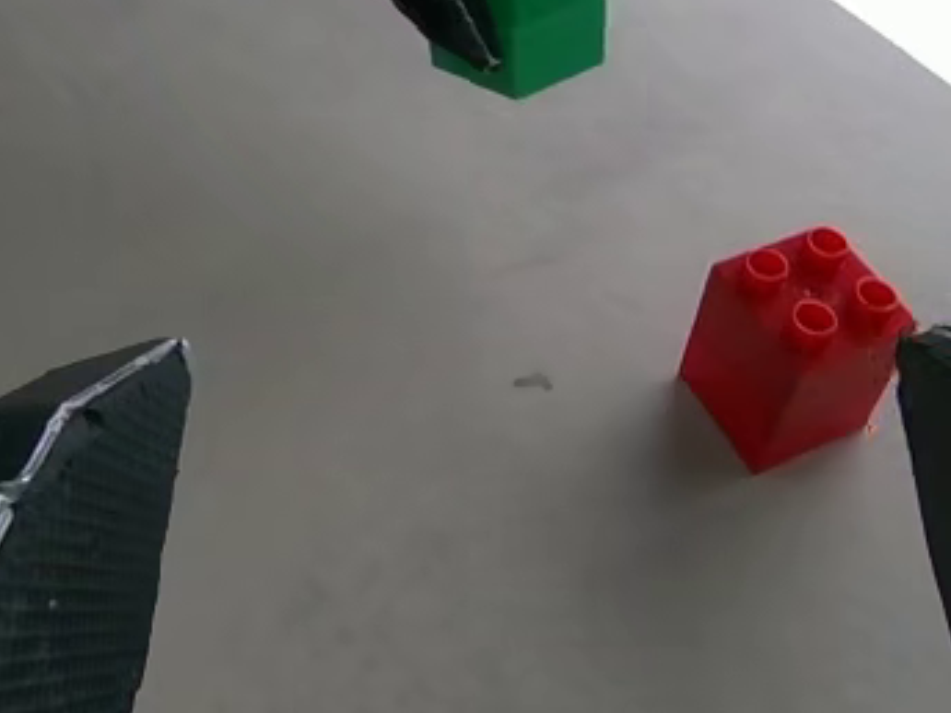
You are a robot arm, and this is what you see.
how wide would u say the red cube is Around 4.6 cm
